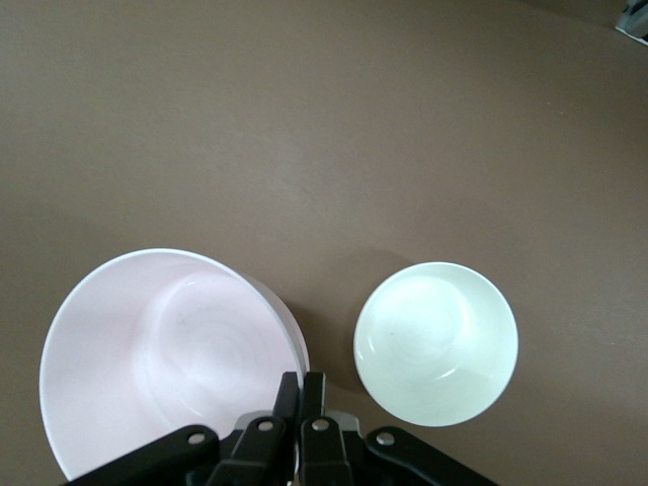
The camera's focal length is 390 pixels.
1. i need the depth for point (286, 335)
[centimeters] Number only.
15.3
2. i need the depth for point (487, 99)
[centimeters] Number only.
32.7
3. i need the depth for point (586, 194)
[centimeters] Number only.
33.0
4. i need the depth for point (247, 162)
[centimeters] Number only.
31.9
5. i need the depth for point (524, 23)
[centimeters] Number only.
32.8
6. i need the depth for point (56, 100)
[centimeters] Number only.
31.4
